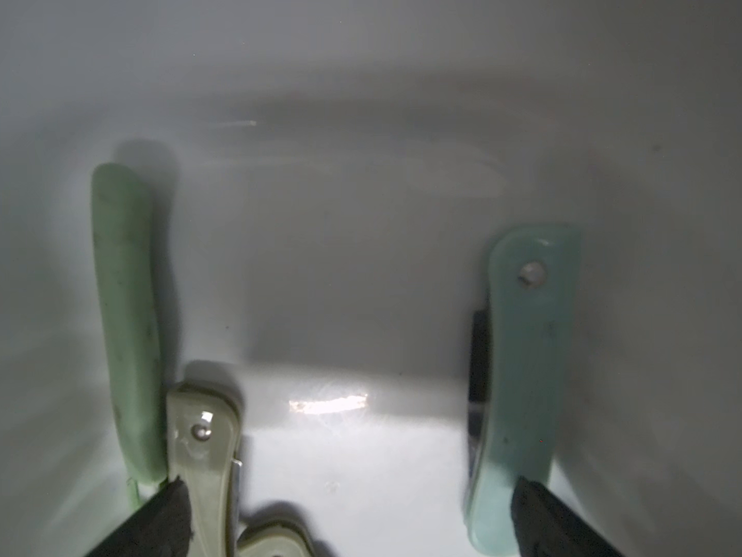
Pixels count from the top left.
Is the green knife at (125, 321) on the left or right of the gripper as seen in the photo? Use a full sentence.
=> For alignment with the green knife at (125, 321), the direction of travel is left.
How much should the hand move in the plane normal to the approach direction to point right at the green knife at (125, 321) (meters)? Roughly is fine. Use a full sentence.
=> Aligning the claw with the green knife at (125, 321) in the tool frame takes 0.07 meters left and 0.04 meters up.
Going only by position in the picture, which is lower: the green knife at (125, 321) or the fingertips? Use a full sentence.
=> The fingertips are lower in the picture.
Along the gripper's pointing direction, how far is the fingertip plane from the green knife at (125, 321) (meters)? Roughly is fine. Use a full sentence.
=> In the pointing direction, the distance still to close between the jaws and the green knife at (125, 321) is 0.02 meters.
